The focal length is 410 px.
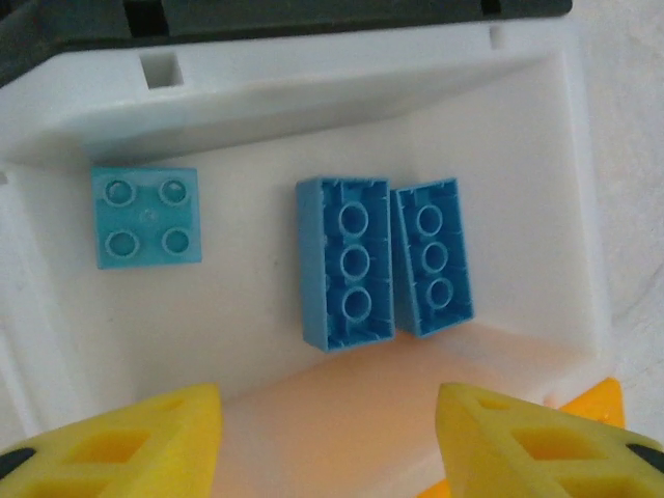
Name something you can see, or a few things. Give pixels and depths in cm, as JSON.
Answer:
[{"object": "white bin", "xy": [519, 156], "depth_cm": 14.3}]

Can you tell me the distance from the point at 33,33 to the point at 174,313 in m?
0.10

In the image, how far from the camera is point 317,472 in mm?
115

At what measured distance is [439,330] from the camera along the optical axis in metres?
0.17

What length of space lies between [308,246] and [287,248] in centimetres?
1.3

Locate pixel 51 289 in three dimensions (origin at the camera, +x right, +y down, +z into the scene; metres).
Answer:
(-0.070, 0.010, 0.103)

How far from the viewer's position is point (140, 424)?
0.07m

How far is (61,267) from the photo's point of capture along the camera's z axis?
11.3 cm

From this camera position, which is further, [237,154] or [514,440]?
[237,154]

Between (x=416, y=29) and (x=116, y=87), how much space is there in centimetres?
7.1

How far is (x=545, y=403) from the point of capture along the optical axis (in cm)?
12.9

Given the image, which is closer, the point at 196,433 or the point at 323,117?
the point at 196,433

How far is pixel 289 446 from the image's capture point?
0.13 m

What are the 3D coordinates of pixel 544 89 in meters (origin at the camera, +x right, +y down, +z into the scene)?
(0.070, -0.052, 0.130)

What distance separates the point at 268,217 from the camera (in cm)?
16.8

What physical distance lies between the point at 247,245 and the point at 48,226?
70mm

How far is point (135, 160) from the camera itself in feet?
0.44

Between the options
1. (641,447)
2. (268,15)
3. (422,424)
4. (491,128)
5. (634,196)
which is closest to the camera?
(641,447)
